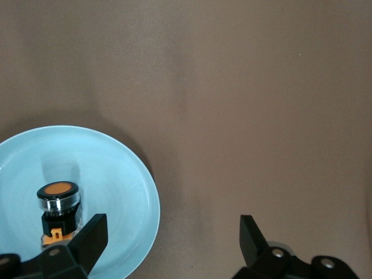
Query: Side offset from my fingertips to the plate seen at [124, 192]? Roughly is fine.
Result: 0.06 meters left.
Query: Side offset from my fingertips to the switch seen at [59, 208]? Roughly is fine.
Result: 0.11 meters left.
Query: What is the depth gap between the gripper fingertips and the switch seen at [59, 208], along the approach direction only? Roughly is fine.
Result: 0.04 meters.
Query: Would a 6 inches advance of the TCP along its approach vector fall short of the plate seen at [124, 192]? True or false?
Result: False.
